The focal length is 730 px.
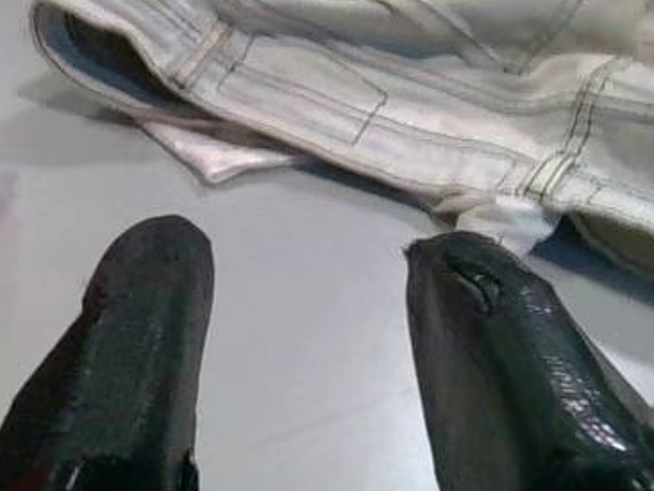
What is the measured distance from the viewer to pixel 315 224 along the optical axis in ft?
1.073

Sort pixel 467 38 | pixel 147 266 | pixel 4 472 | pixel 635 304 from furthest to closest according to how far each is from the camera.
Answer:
pixel 467 38, pixel 635 304, pixel 147 266, pixel 4 472

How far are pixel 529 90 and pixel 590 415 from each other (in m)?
0.347

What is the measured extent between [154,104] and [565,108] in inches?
8.26

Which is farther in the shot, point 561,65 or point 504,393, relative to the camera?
point 561,65

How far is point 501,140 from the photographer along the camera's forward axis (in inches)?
14.05

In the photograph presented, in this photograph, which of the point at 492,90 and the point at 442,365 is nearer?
the point at 442,365

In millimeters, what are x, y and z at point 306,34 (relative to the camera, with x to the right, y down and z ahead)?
(-12, -115, 391)

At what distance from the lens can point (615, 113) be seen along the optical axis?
0.351 meters

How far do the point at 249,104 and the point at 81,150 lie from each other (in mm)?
90

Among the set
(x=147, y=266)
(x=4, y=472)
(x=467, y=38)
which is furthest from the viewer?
(x=467, y=38)

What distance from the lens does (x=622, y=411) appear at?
0.065m

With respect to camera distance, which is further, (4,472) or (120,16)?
(120,16)

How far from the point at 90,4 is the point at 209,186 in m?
0.116

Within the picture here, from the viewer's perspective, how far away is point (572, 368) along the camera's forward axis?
0.223ft

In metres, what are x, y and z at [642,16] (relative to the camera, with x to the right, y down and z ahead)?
(0.171, -0.125, 0.407)

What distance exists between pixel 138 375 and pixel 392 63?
353 mm

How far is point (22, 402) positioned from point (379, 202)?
287 millimetres

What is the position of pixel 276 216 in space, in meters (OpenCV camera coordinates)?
(-0.024, -0.013, 0.328)

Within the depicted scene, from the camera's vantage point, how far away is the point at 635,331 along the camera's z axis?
11.44 inches

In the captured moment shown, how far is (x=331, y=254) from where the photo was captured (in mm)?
310

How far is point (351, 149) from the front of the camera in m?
0.355

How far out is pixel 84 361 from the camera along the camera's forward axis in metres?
0.065
